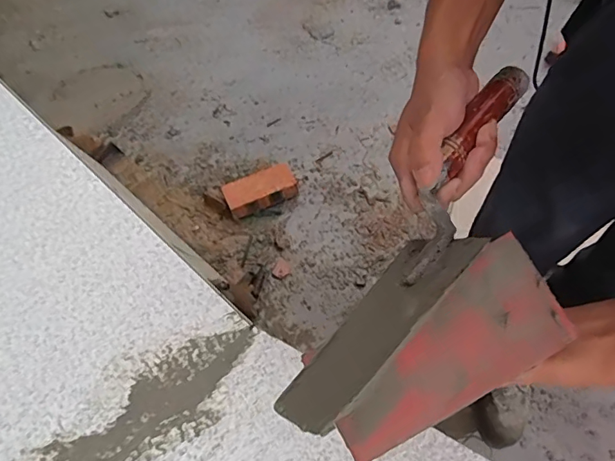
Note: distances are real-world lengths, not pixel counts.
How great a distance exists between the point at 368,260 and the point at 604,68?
852 mm

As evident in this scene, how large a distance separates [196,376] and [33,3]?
1754 millimetres

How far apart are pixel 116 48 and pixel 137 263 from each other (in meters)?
1.322

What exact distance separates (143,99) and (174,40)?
262 millimetres

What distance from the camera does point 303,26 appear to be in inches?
65.70

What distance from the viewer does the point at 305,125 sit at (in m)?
1.489

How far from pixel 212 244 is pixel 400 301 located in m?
1.010

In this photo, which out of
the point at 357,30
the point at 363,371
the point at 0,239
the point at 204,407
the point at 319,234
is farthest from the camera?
the point at 357,30

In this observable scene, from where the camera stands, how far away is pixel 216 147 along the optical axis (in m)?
1.463

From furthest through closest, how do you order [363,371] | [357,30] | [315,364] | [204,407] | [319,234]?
1. [357,30]
2. [319,234]
3. [204,407]
4. [315,364]
5. [363,371]

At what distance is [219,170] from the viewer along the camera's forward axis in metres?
1.420

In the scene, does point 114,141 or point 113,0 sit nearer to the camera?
point 114,141

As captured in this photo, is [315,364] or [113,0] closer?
[315,364]

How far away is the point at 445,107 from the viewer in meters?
0.347

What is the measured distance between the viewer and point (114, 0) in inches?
67.44

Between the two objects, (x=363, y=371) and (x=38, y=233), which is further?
(x=38, y=233)

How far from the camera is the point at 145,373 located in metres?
0.500

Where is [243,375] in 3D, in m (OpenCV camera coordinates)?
(-0.065, 0.149, 0.492)

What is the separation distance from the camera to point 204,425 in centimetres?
47.0

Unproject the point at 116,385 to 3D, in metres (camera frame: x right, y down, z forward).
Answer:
(-0.191, 0.157, 0.495)

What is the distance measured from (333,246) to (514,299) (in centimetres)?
95.3

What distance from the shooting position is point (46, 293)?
0.553m

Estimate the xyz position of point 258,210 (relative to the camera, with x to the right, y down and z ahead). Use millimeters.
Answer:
(-134, -57, 1336)
